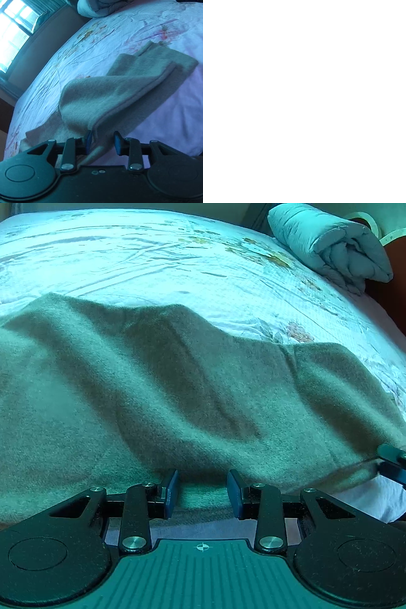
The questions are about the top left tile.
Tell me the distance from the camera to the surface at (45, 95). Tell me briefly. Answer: The surface at (45, 95) sits about 53 cm away.
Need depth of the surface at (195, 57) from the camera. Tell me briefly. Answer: The camera is 15 cm from the surface at (195, 57).
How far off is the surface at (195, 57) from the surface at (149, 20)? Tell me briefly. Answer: 27 cm
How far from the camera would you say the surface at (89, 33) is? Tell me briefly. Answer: 66 cm.
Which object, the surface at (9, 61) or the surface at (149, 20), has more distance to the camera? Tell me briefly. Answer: The surface at (9, 61) is farther.
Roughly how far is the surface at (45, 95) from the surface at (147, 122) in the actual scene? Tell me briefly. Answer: The distance is about 51 cm.
